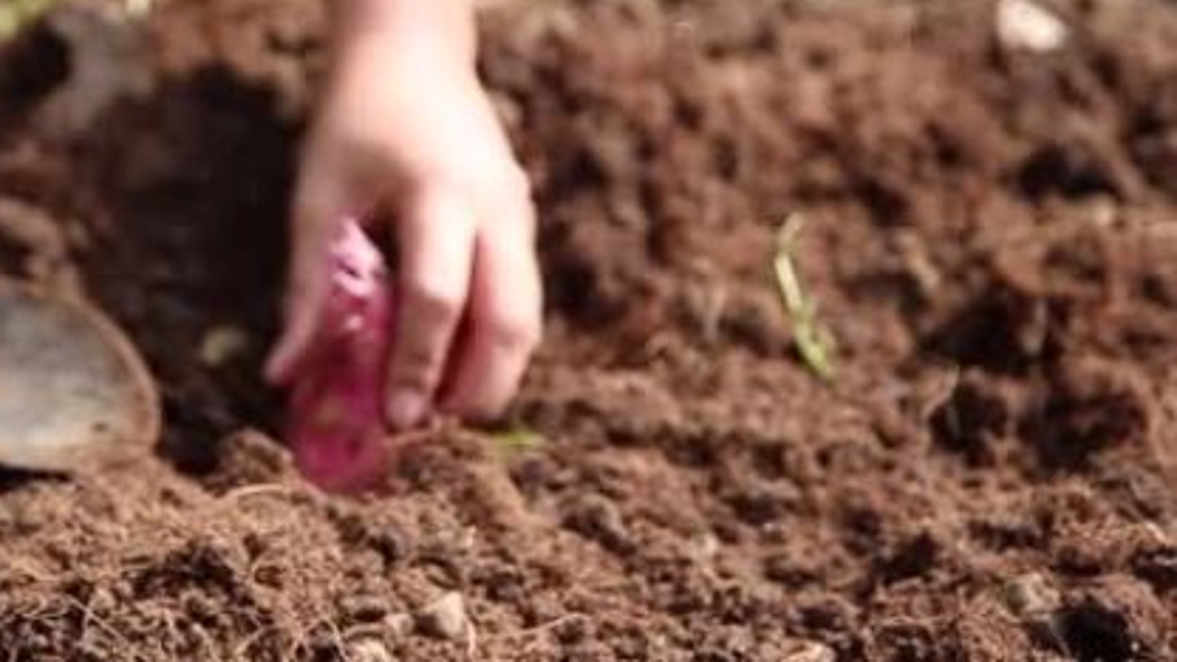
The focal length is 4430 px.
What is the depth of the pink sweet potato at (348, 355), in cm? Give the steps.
Endpoints: (348, 218), (341, 493)
Physical span ≈ 9.0 cm
Apparent span = √((348 - 341)² + (493 - 218)²) = 275 px
Distance = focal length · physical span / apparent span = 4430 · 9.0 / 275 = 145.0 cm
